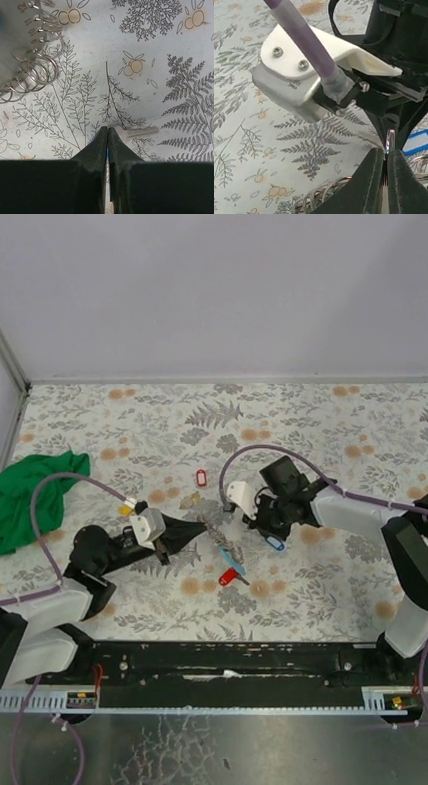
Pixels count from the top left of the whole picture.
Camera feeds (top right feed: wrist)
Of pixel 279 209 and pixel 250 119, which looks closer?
pixel 279 209

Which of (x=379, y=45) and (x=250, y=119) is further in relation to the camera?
(x=250, y=119)

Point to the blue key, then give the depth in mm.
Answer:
(421, 140), 346 mm

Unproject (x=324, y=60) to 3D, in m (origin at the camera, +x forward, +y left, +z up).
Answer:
(0.177, -0.002, 0.021)

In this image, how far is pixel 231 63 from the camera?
0.534 metres

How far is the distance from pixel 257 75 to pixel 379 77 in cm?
7.3

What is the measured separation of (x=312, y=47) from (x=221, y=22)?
1.601 ft

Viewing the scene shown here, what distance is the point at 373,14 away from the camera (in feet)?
0.860

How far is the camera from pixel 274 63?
0.210 m

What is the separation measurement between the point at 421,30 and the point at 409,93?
0.046 metres

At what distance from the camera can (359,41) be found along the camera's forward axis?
0.274 metres

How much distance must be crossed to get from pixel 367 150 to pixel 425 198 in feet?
0.917

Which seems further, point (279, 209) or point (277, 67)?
point (279, 209)

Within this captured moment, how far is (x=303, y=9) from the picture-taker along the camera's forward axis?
0.604 meters

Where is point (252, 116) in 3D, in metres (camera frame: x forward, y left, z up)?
(0.444, 0.074, -0.011)

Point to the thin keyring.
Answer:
[389, 140]

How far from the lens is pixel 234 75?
51.0 cm

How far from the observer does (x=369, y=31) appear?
0.877ft

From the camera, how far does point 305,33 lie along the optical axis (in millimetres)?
166
